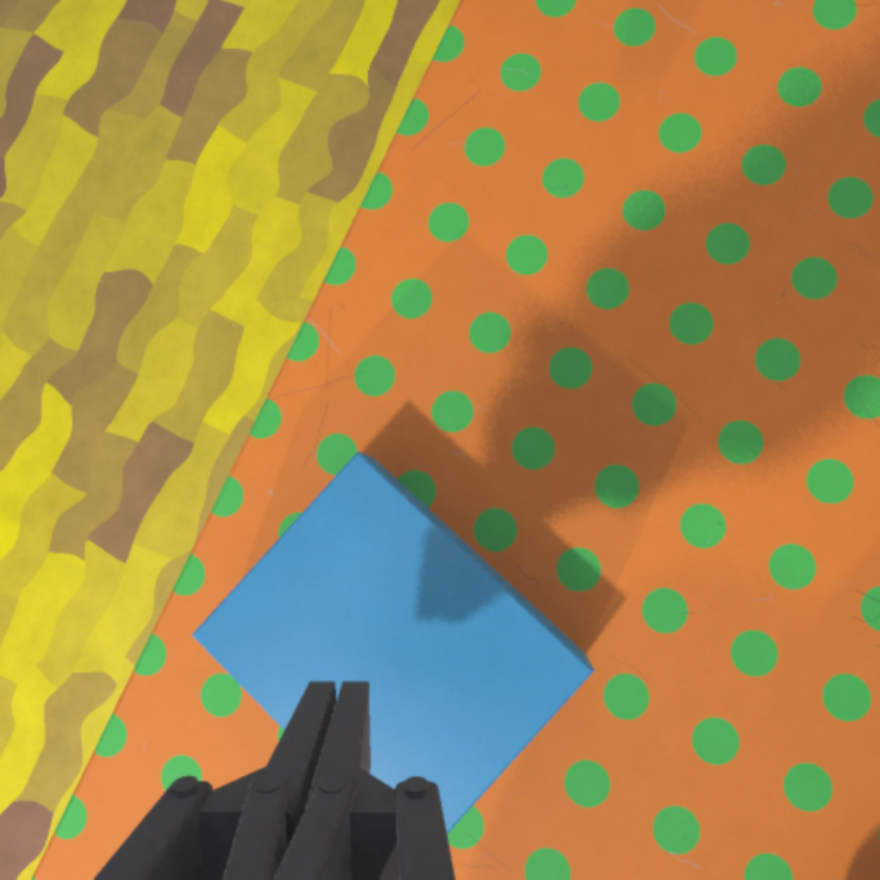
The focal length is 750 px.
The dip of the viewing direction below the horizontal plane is 81°.
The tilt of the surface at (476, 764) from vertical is 90°.
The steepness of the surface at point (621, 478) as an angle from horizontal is 0°.
